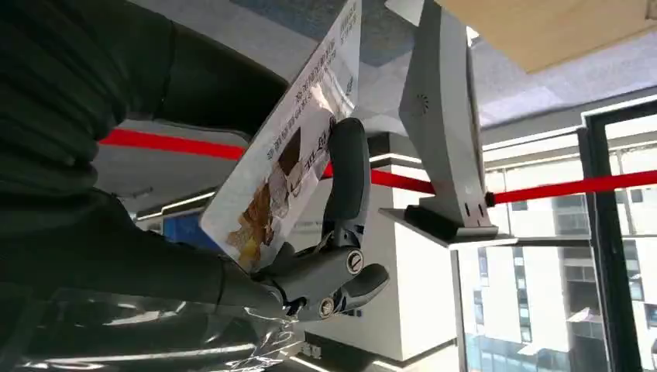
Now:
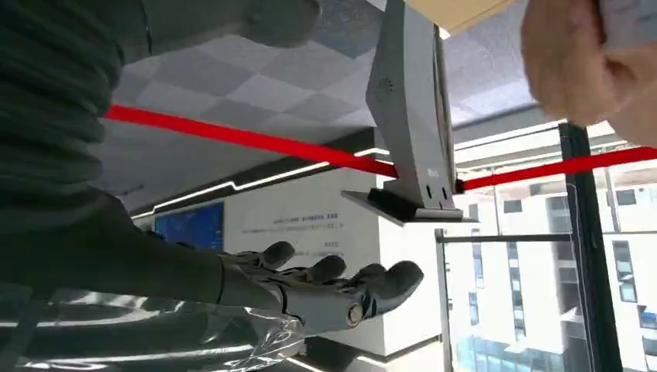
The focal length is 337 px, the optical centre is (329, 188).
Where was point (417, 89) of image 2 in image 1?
[453, 105]
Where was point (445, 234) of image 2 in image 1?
hidden
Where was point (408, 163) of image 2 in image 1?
[447, 182]
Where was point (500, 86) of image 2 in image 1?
[520, 92]
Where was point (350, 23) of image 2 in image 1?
[378, 35]
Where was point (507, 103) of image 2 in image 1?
[527, 108]
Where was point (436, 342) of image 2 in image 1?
[451, 346]
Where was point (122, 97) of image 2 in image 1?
hidden
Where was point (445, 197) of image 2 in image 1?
[481, 214]
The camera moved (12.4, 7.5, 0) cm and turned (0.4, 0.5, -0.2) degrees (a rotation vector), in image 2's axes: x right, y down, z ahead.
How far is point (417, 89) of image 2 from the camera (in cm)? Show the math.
In image 1: (453, 105)
Lens distortion: small
Corrected for the turn = (453, 105) rotated by (-0.4, -0.5, 0.2) degrees = (450, 108)
Disparity in x = 450 − 417 = 33 px
Pixels from centre = 450 − 329 = 121 px
Depth = (focal length × move right − pixels from centre × move ahead) ÷ disparity = (337 × 12.4 − 121 × 0) ÷ 33 = (4178.8 − 0) ÷ 33 = 4178.8 ÷ 33 = 126.6 cm
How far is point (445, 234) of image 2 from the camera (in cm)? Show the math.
In image 1: hidden, so can't triangulate
Depth ≈ 392.9 cm
